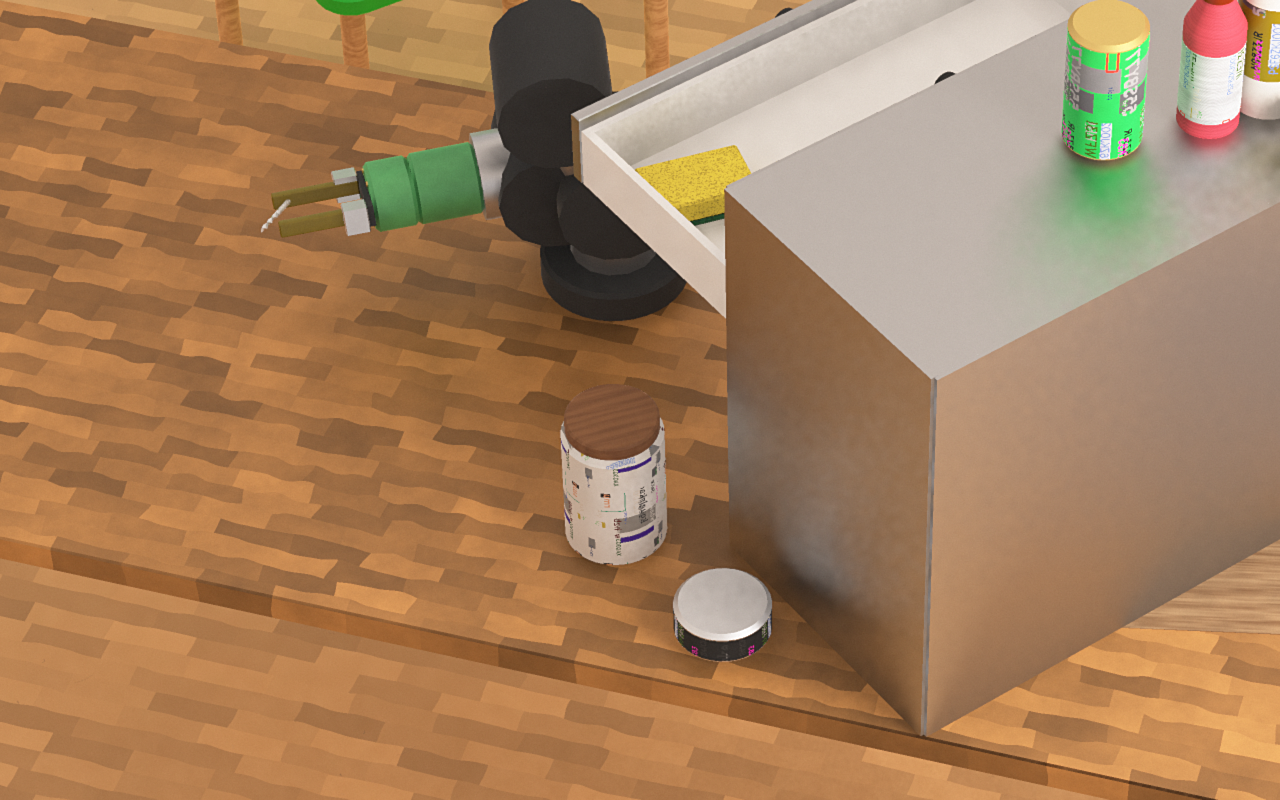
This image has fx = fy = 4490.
1. How much more distant than pixel <929, 328> is pixel <521, 216> in centimeters? A rough figure will do. Spell it out.
Fifty-seven centimetres
2. What's the camera depth reading for pixel <718, 617> in centimeters? A rough figure will do. Spell it out.
Three hundred eighty-three centimetres
3. Relative to the camera, is pixel <526, 729> farther off than the jar @ <614, 474>? (Y/N)
Y
4. Depth estimate for the can @ <1105, 79>, please. Answer in centimeters. A rough figure will do. Spell it out.
Three hundred fifty-nine centimetres
5. From where this photo was taken, how far away is pixel <223, 263> in centimeters? A rough figure will do. Spell it out.
Four hundred twenty-two centimetres
